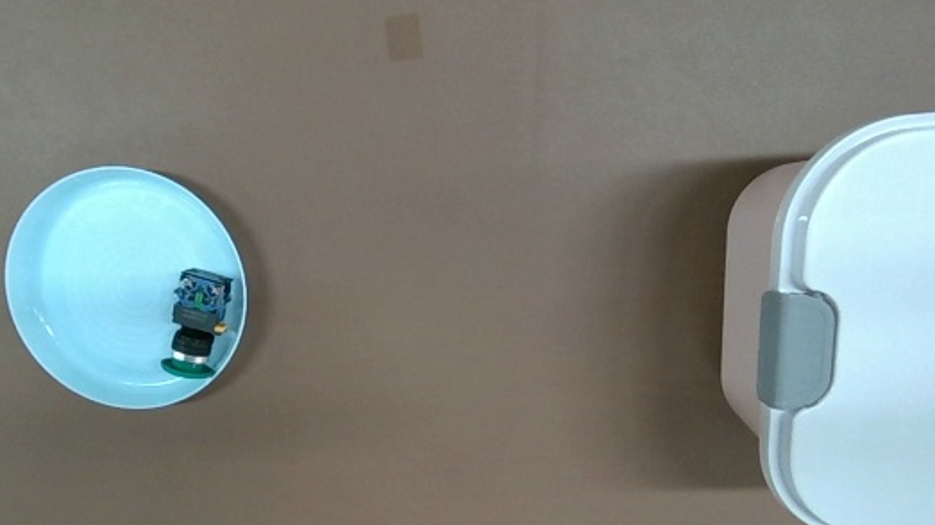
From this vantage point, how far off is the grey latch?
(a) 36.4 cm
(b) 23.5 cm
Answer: a
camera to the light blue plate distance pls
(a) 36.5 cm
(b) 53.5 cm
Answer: b
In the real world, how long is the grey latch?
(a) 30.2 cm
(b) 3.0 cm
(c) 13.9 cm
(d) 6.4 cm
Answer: d
